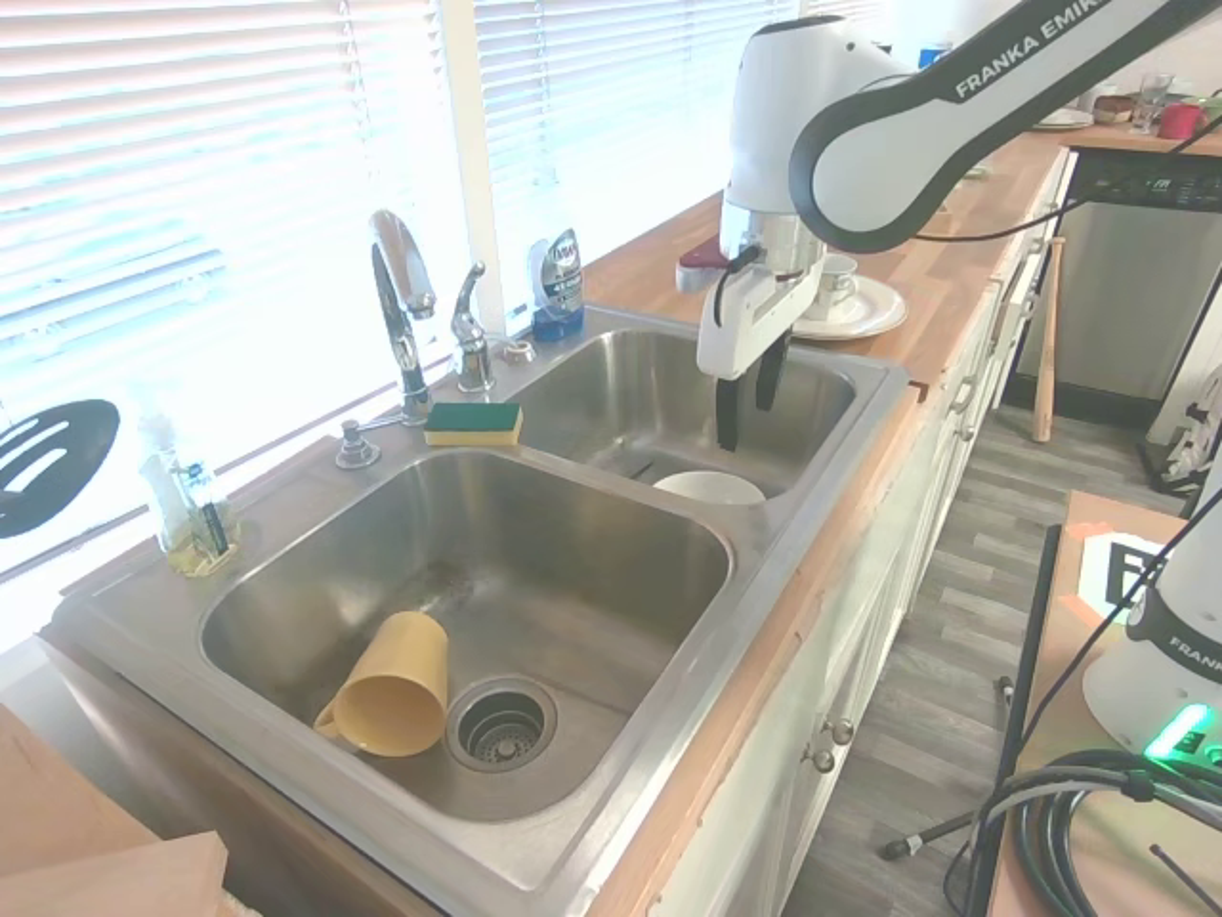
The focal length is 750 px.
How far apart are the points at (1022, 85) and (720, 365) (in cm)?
27.6
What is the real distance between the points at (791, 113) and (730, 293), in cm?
13.6
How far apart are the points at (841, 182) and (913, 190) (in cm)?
4.4
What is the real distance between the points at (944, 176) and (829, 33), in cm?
15.6
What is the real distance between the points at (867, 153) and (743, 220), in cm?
15.3
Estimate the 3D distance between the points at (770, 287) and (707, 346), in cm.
7.8
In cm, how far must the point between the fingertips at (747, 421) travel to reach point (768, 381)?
4.9
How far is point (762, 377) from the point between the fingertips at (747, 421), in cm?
5.1
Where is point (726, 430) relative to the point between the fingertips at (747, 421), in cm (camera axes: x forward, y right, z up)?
-4.2, -2.7, -1.1
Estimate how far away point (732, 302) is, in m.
0.598
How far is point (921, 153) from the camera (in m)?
0.461
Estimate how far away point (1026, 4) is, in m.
0.421
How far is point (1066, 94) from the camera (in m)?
0.429
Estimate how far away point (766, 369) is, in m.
0.762
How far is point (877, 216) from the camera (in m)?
0.485
